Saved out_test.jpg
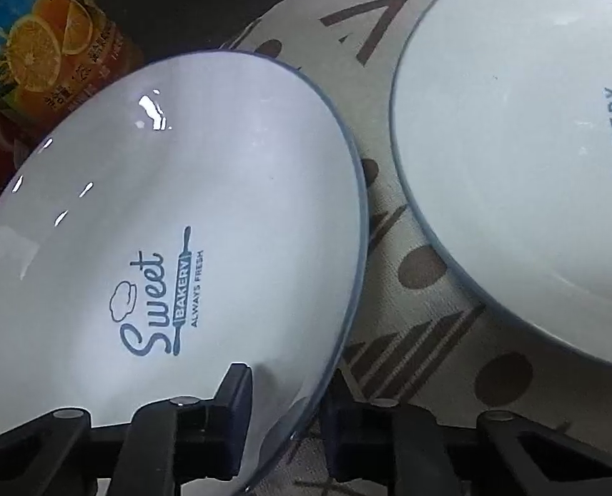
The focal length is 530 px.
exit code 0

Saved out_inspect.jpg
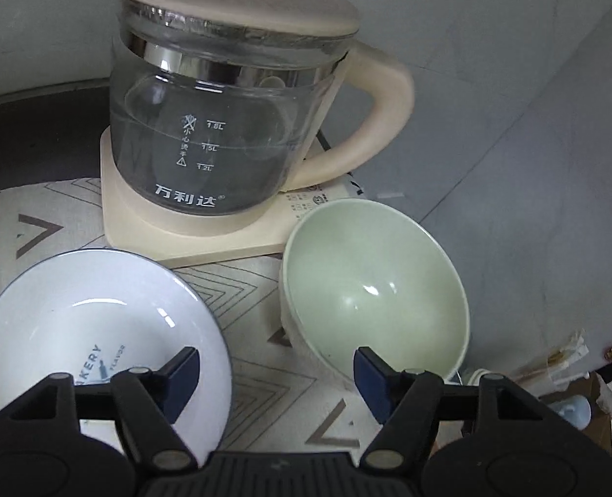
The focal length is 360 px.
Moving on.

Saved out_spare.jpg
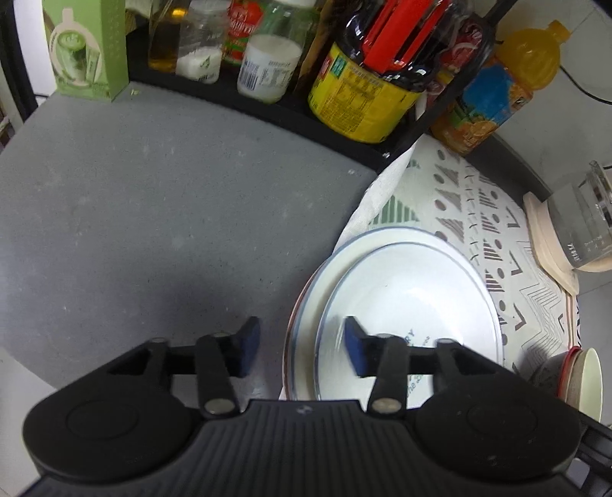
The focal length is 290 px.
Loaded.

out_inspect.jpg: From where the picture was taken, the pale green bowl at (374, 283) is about 30cm away.
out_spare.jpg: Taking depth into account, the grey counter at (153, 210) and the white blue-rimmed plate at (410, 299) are 21cm apart.
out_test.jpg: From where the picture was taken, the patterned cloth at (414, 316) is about 16cm away.
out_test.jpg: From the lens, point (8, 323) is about 21cm away.
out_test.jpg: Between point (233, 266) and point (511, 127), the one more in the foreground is point (511, 127).
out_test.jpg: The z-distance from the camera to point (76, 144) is 23cm.
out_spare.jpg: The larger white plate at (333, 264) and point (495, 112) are 32cm apart.
